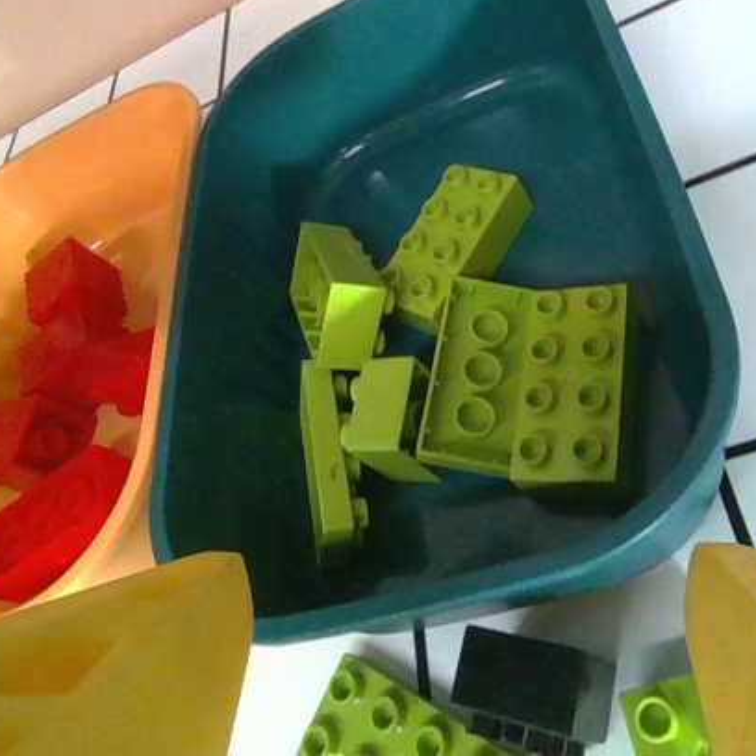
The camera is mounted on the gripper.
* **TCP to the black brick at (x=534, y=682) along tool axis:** 1.9 inches
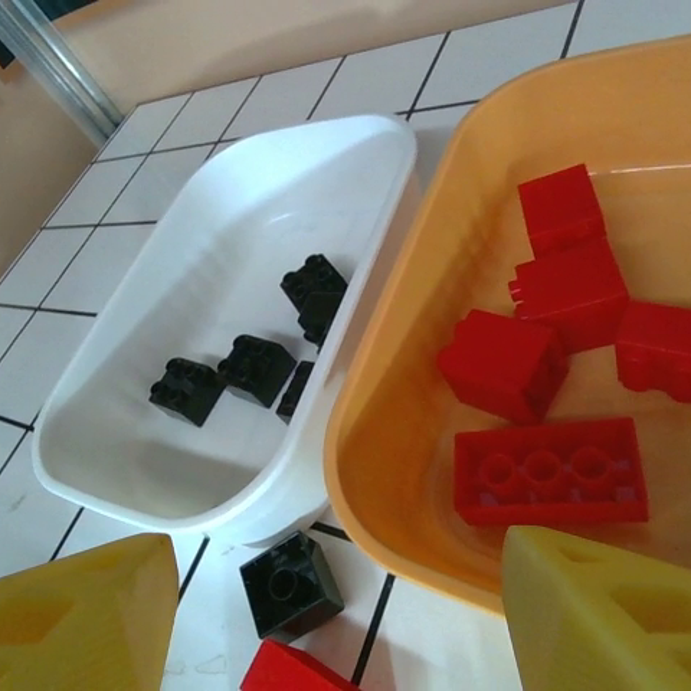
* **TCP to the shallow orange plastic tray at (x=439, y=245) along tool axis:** 7.2 inches
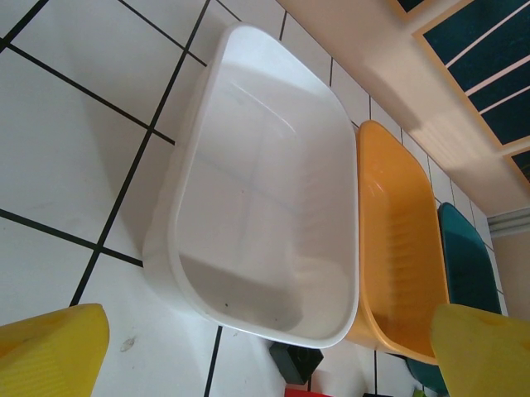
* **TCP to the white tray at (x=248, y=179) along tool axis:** 8.3 inches
